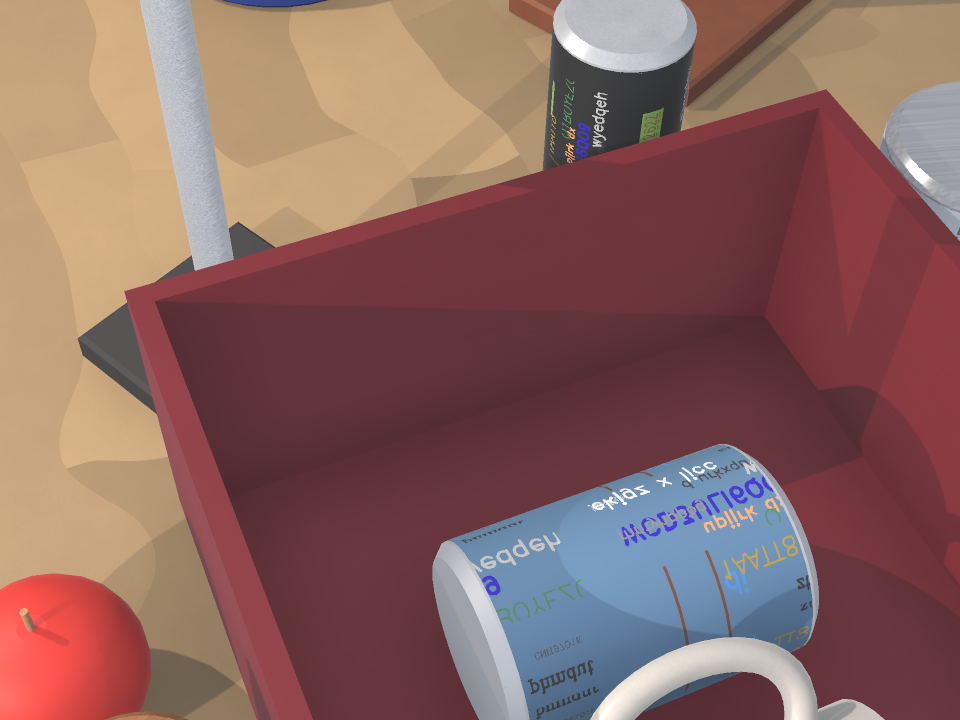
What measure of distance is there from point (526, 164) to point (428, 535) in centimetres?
21.0

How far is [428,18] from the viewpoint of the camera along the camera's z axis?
0.73 m

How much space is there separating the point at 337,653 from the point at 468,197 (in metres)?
0.17

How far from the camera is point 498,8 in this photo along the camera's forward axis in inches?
29.08

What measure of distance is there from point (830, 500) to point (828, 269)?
8.8 cm

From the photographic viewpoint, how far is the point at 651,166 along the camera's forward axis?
498 millimetres

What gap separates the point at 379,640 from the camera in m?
0.51

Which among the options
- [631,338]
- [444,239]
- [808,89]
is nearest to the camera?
[444,239]

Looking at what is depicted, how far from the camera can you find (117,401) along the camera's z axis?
1.881 ft

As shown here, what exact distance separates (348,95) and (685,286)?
221 millimetres

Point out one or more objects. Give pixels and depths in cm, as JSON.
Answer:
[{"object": "can", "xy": [623, 585], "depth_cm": 43.8}]

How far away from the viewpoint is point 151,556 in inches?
20.79

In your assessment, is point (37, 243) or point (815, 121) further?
point (37, 243)

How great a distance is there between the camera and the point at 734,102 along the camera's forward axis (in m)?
0.69

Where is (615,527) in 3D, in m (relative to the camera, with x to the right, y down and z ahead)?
(0.043, 0.053, 0.449)

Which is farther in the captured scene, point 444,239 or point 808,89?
point 808,89

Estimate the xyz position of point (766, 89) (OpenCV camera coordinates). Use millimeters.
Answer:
(141, -133, 702)

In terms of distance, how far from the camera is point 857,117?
690mm
